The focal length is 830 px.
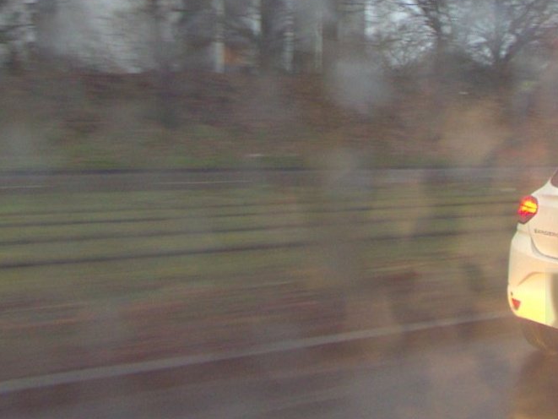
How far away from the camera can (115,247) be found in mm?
8656

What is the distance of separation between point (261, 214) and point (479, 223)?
7.44 m

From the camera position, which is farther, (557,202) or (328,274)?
(328,274)

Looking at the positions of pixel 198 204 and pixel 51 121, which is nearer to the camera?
pixel 198 204

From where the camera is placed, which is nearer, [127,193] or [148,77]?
[127,193]

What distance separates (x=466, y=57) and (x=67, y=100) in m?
23.3

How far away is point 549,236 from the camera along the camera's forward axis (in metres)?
4.51

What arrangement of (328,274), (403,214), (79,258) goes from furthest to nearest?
1. (403,214)
2. (79,258)
3. (328,274)

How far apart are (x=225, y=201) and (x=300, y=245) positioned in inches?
183

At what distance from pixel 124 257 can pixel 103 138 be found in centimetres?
1909

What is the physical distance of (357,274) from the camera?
7340 mm

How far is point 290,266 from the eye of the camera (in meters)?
7.81

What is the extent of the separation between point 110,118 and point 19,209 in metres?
16.4

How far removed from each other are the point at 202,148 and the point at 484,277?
77.4 ft

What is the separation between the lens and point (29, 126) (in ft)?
84.4

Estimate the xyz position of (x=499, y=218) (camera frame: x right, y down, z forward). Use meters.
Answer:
(1.18, 0.04, 4.72)

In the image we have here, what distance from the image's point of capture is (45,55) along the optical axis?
33602 millimetres

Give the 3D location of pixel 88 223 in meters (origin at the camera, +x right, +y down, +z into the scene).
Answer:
(-2.47, 0.18, 10.60)

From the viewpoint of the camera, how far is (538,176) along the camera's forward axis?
4.55m

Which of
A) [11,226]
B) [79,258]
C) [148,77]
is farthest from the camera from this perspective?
[148,77]

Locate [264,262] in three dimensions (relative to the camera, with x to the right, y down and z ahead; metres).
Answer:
(-0.15, 0.48, 7.98)

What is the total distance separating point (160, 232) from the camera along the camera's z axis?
10.0m

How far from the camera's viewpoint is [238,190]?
16.6 metres
